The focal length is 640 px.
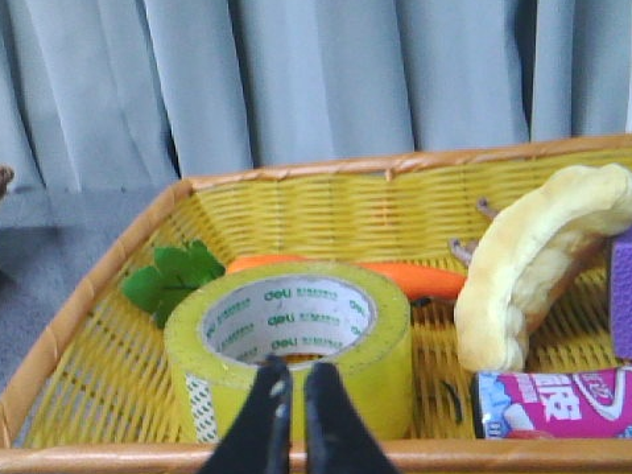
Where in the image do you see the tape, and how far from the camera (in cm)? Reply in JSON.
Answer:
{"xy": [289, 341], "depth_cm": 34.9}

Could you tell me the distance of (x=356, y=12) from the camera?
57.3 cm

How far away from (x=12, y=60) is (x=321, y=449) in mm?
684

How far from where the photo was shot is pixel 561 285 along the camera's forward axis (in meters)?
0.321

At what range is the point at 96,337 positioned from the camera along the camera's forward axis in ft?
0.995

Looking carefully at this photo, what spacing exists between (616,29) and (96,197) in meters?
0.502

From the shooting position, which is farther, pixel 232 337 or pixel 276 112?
pixel 276 112

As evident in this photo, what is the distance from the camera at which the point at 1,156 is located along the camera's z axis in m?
0.686

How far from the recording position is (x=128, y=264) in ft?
1.173

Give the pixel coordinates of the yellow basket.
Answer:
(195, 458)

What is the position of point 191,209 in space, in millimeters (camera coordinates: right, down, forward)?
(-87, -19, 448)

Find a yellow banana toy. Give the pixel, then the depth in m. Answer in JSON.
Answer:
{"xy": [536, 262], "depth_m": 0.317}

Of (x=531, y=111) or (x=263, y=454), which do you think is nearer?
(x=263, y=454)

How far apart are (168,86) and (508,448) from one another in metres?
0.507

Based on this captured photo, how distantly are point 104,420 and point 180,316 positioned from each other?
0.184ft

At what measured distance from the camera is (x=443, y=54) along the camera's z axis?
1.934 ft

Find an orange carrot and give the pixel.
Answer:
(392, 275)

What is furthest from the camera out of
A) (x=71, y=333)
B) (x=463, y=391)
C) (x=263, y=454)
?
(x=463, y=391)

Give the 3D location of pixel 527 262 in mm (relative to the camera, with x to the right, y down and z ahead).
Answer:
(102, 12, 318)

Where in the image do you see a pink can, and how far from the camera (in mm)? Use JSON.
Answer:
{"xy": [585, 402], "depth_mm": 230}

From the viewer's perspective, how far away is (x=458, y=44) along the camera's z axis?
582 millimetres

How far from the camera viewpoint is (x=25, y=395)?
251mm
